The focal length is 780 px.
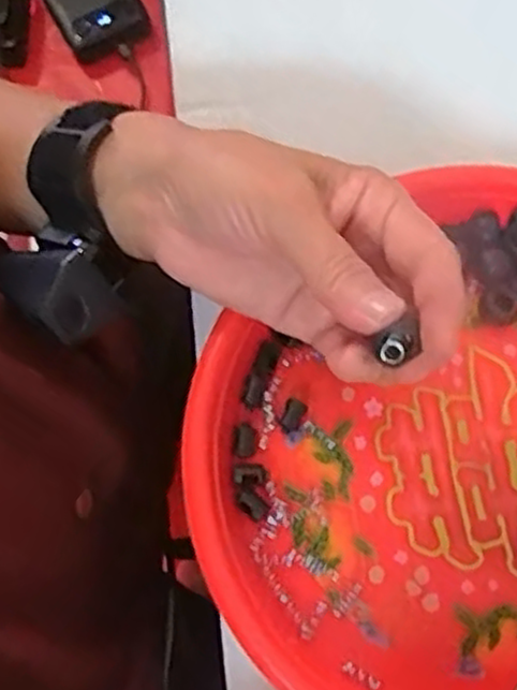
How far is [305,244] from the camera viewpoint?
25.9cm

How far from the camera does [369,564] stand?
12.46 inches

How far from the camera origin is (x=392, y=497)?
324 mm

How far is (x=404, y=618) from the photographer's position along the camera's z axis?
1.021 ft

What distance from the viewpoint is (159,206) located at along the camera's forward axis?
293 mm

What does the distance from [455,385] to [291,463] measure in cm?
7.8

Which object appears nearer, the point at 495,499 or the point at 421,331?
the point at 421,331

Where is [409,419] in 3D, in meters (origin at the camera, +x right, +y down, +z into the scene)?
(0.065, 0.032, 0.333)

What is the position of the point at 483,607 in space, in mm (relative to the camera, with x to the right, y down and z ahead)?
(92, 107, 310)

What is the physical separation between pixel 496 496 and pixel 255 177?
165mm

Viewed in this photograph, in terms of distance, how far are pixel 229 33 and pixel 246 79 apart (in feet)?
0.088

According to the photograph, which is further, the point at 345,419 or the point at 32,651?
the point at 345,419

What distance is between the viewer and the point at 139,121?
0.308 m

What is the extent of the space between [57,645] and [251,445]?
0.362 feet

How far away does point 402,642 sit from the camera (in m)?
0.309

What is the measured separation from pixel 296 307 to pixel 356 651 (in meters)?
0.140

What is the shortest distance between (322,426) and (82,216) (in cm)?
12.9

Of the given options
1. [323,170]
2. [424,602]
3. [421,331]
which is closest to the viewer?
[421,331]

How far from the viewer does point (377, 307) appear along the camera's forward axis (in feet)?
0.804

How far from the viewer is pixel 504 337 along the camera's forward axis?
1.115 ft

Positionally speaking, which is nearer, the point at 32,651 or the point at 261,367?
the point at 32,651

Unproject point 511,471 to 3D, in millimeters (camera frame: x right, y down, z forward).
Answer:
(108, 54, 325)

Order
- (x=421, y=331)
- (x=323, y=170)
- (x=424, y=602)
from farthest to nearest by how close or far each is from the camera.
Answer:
(x=424, y=602) → (x=323, y=170) → (x=421, y=331)
